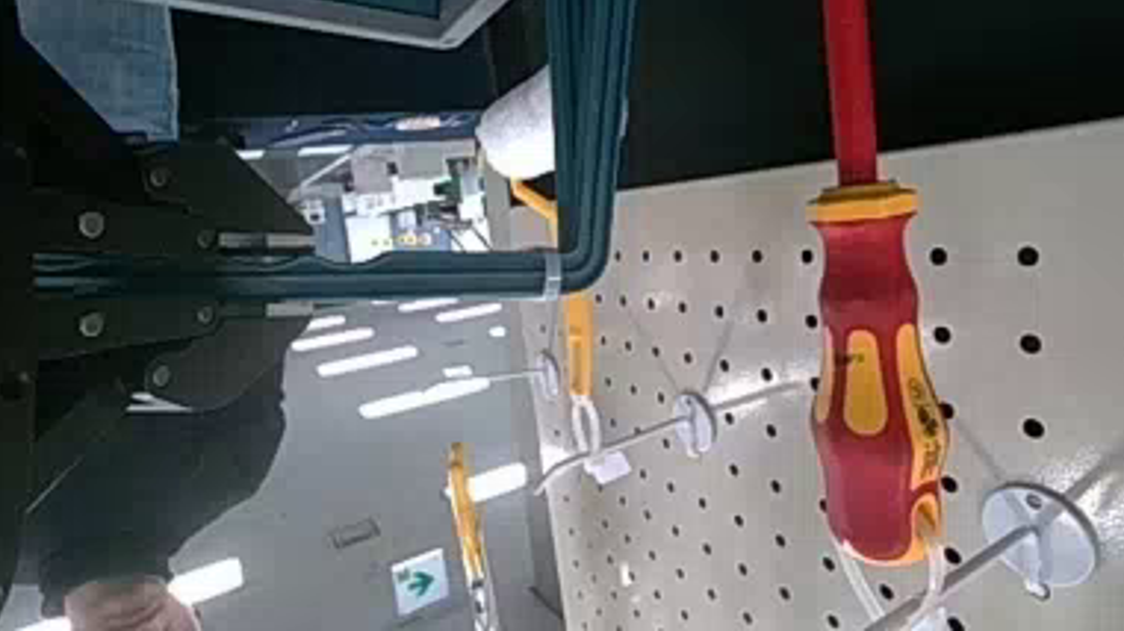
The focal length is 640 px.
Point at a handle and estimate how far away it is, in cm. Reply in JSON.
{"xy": [880, 429], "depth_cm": 15.8}
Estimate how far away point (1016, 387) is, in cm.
21.7
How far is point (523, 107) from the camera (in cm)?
27.1
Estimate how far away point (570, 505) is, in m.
0.533
